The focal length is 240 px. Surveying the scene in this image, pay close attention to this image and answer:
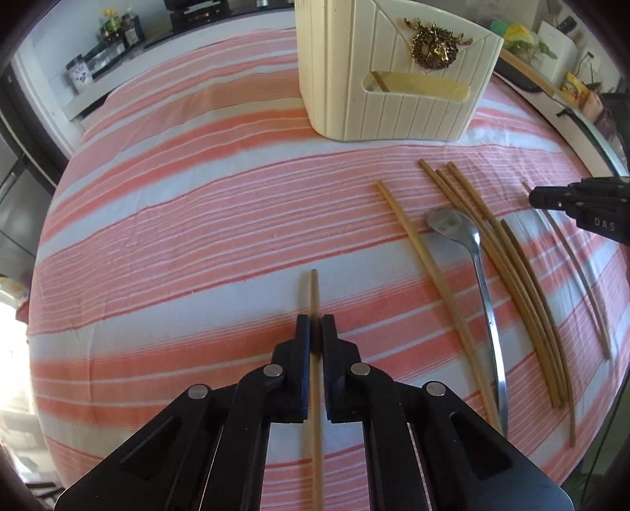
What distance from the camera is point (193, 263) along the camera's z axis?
5.54 inches

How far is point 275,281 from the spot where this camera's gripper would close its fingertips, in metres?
0.03

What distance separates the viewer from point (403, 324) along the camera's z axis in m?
0.12

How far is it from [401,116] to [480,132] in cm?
13.0

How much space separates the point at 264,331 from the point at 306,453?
0.235 ft

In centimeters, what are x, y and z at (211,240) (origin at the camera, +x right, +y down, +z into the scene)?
(-6.5, -1.3, 14.6)

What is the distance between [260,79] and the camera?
23.6cm

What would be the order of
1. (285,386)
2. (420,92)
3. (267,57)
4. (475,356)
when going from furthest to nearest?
(267,57), (420,92), (475,356), (285,386)

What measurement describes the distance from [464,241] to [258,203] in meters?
0.14

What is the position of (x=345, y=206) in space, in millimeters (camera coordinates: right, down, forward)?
(22, -35, 155)

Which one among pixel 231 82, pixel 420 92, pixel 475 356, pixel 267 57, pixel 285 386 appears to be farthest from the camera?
pixel 267 57

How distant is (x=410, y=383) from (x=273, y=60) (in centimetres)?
41.2

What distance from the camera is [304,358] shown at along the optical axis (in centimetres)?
8.7

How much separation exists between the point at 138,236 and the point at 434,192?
225 mm

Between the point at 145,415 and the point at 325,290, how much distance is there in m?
0.14

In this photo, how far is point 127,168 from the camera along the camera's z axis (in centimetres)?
18.0

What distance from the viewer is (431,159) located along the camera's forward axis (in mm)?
176

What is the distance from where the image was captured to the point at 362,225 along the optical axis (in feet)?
0.49

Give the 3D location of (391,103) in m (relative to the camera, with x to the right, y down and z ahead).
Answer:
(0.059, -0.119, 0.150)

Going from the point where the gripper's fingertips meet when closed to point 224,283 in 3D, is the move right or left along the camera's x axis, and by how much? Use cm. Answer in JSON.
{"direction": "left", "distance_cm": 5.1}

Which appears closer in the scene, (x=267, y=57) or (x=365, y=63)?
(x=365, y=63)

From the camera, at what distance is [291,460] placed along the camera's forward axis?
3.73 inches

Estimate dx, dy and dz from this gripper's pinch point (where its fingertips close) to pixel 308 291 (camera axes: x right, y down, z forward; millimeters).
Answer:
(-2, -18, 3)

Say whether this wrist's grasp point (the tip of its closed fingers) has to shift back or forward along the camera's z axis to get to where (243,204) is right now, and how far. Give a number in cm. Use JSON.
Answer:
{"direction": "forward", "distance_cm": 2.6}

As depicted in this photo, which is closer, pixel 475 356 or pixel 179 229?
pixel 475 356

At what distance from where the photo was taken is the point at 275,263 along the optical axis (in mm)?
140

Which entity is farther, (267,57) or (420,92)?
(267,57)
